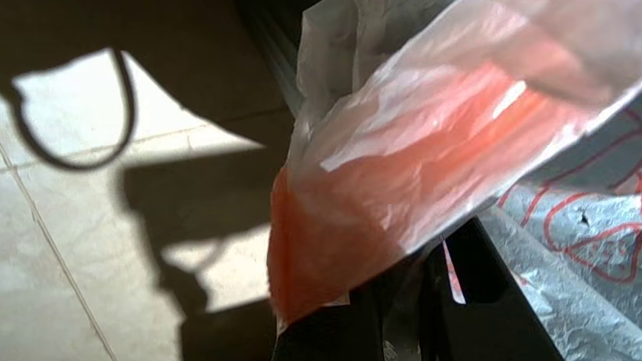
How far away does the point at x=211, y=301 sit from the point where this was shot? -> 0.452 metres
In terms of depth, which comes first from the camera: the point at x=242, y=306 or the point at x=211, y=41? -> the point at x=211, y=41
For the point at x=166, y=351 and the point at x=71, y=164, which is farther from the camera? -> the point at x=166, y=351
